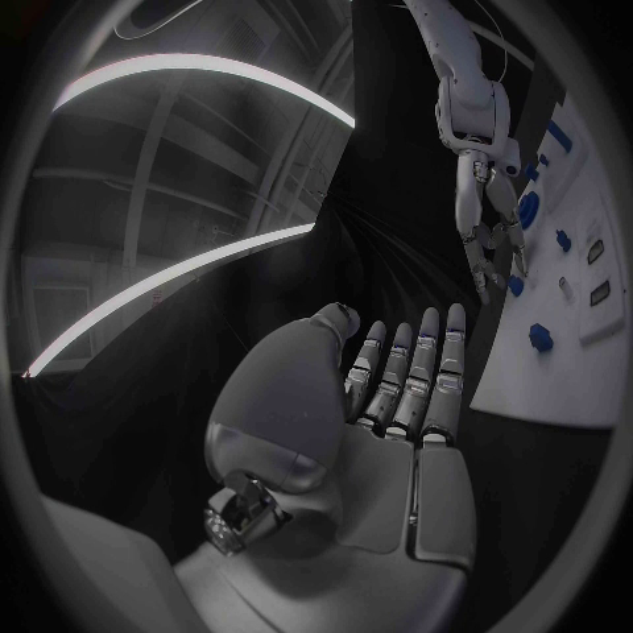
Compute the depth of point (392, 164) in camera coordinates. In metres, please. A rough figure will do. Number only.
1.2
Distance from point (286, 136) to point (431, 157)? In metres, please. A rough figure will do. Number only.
2.0
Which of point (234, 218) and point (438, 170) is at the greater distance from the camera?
point (234, 218)
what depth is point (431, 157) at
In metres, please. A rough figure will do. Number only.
1.0
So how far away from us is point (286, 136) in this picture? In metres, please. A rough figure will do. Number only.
2.1
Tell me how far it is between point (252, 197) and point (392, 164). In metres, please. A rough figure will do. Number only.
1.9
